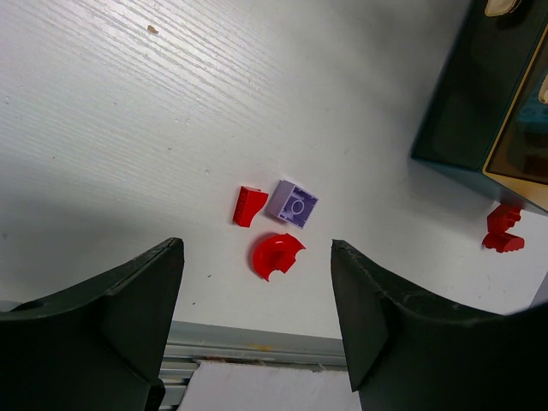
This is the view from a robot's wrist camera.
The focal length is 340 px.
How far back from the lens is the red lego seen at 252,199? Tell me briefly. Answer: About 280 mm from the camera.
